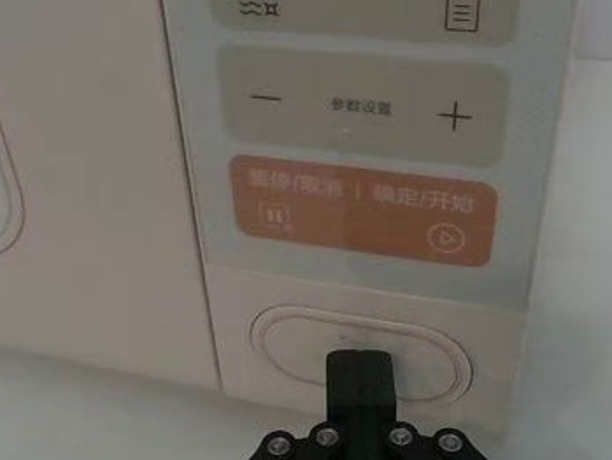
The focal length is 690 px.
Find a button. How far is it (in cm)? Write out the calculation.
Pixel: (346, 104)
Edges: (224, 96), (503, 117)
Span in the image = sqrt((503 - 224)^2 + (117 - 96)^2) = 280 px
True span ≈ 5.8 cm
Distance from the camera = focal length * true span / span in the image = 690 * 5.8 / 280 = 14.3 cm
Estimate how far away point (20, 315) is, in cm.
20.9
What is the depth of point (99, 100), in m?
0.158
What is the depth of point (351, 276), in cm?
16.5
